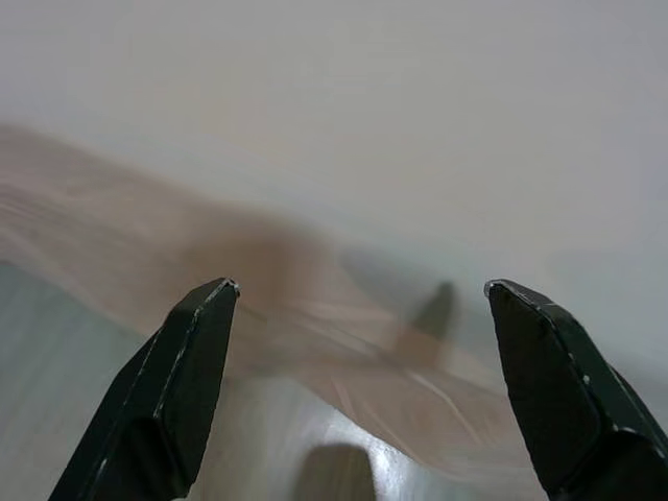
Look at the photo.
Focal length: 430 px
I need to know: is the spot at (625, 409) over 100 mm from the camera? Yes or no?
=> No.
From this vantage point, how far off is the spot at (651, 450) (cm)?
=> Its depth is about 6 cm.
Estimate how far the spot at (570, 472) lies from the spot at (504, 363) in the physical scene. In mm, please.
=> Best guess: 29 mm.
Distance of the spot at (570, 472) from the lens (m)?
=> It's 0.08 m away.
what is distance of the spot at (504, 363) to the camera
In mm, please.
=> That's 102 mm.
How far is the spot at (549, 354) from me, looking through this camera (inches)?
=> I'd say 3 in.
